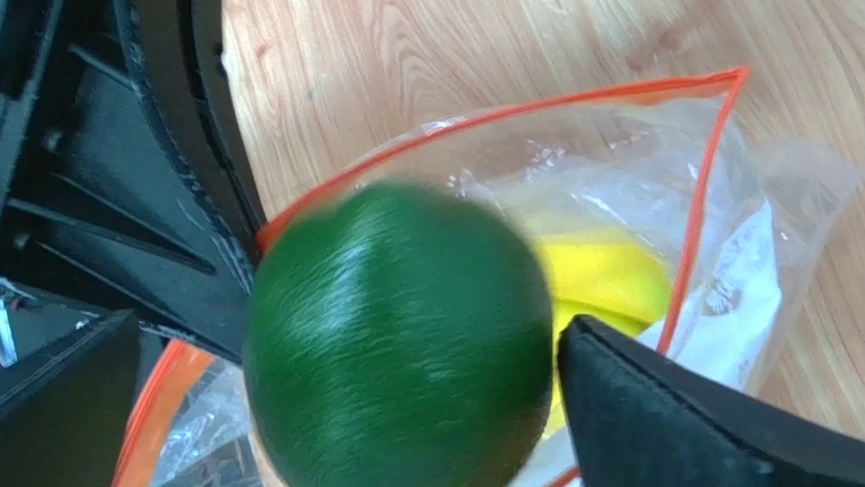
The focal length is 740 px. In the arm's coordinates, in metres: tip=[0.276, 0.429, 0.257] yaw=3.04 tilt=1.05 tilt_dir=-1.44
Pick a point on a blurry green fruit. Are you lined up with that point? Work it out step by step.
Blurry green fruit: at (397, 351)
Spot straight below the gripper: (529, 335)
Offset right in the image ≈ 0.017 m, ignoring height (the point only appears left of the landing spot because of the viewpoint)
Offset up in the image ≈ -0.003 m
Image right, in the arm's axes = (cos(yaw), sin(yaw)) = (cos(3.04), sin(3.04)) = (-0.995, 0.101)
Image up, in the arm's axes = (-sin(yaw), cos(yaw)) = (-0.101, -0.995)
Move = offset right * image right + offset up * image up = 0.017 * (-0.995, 0.101) + (-0.003) * (-0.101, -0.995) = (-0.017, 0.005) m
Target = tip + move = (0.276, 0.429) + (-0.017, 0.005) = (0.259, 0.434) m
Length of the move = sqrt((-0.017)^2 + 0.005^2) = 0.018 m
Lined up (within 0.02 m)? 0.018 < 0.02, so yes
